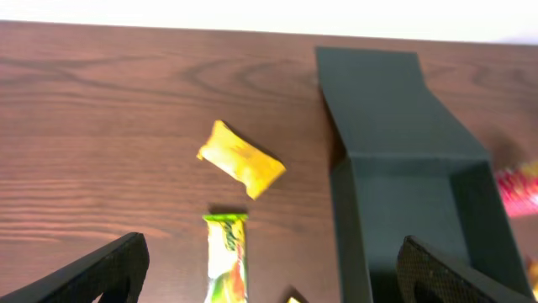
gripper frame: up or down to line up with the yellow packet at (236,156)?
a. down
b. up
a
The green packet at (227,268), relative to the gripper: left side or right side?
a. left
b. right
a
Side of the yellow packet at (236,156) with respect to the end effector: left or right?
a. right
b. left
b
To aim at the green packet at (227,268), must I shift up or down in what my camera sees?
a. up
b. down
b
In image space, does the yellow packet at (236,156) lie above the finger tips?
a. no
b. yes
b
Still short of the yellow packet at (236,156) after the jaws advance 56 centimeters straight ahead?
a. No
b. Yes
a
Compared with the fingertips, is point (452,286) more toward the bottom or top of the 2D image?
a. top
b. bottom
b
